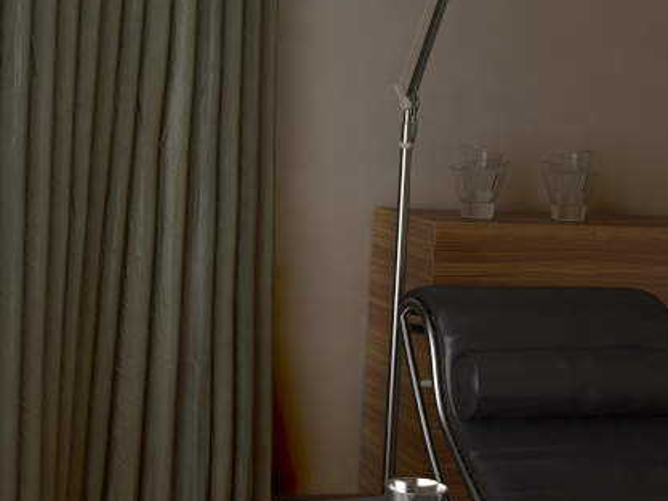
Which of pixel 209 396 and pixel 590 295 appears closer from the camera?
pixel 590 295

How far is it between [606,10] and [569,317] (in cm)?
141

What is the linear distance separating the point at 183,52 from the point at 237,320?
70 cm

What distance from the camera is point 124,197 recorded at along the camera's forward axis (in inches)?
121

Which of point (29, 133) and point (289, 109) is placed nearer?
point (29, 133)

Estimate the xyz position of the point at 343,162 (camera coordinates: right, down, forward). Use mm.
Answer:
(26, -243, 3881)

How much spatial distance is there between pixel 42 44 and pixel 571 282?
1.60 metres

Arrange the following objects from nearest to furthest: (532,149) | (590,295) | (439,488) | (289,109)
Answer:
(439,488) < (590,295) < (289,109) < (532,149)

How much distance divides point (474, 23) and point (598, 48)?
40 centimetres

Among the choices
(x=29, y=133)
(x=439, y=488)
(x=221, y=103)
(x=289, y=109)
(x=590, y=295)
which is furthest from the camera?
(x=289, y=109)

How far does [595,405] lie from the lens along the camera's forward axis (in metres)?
2.83

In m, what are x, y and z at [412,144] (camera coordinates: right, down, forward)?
(0.18, -0.24, 3.18)

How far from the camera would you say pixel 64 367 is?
9.56ft

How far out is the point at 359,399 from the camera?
3.98 m

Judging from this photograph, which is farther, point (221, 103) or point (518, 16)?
point (518, 16)

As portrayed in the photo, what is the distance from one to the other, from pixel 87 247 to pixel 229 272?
1.67ft

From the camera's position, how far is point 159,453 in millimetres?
3287

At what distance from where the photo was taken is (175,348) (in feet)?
10.7

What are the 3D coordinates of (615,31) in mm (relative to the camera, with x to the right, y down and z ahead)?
(821, -641, 4120)

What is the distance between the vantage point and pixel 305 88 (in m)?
3.82

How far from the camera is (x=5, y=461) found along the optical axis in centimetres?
267

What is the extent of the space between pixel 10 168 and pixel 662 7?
7.47ft

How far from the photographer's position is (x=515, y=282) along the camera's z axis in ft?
11.8
